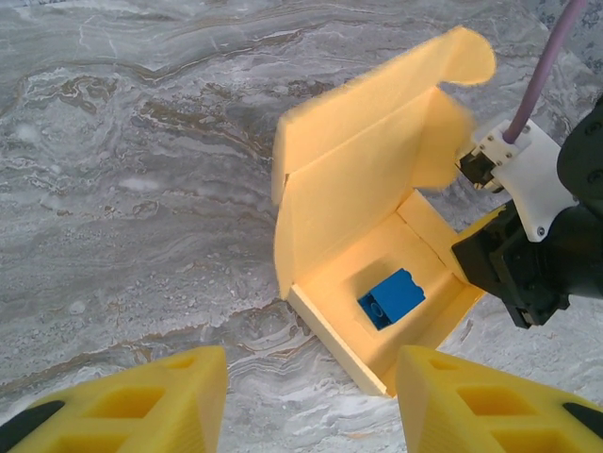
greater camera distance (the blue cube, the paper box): the blue cube
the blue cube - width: 32 mm
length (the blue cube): 48 mm
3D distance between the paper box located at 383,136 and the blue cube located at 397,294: 133 mm
